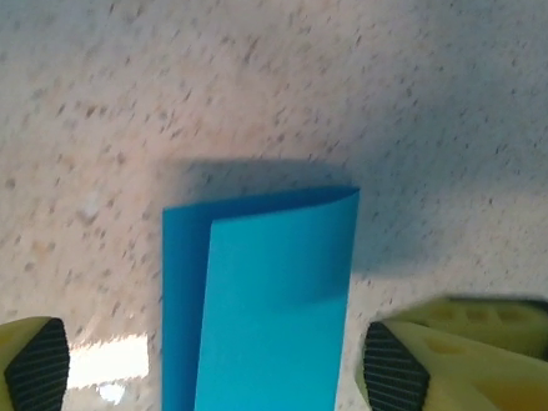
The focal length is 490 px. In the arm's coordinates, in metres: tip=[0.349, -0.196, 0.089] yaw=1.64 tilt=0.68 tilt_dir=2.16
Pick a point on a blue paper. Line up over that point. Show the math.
Blue paper: at (255, 266)
Where the gripper would land: (78, 238)
Error right in the picture ≈ 0.063 m
Error up in the picture ≈ -0.019 m
Picture right, in the arm's axes = (cos(yaw), sin(yaw)) = (cos(1.64), sin(1.64)) = (-0.069, 0.998)
Picture up, in the arm's axes = (-sin(yaw), cos(yaw)) = (-0.998, -0.069)
Move = error right · picture right + error up · picture up = 0.063 · (-0.069, 0.998) + (-0.019) · (-0.998, -0.069) = (0.015, 0.064) m
New position = tip + move = (0.349, -0.196) + (0.015, 0.064) = (0.364, -0.132) m
Distance to move = √(0.015² + 0.064²) = 0.066 m
Lined up before the move (within 0.02 m)? 0.066 ≥ 0.02, so no
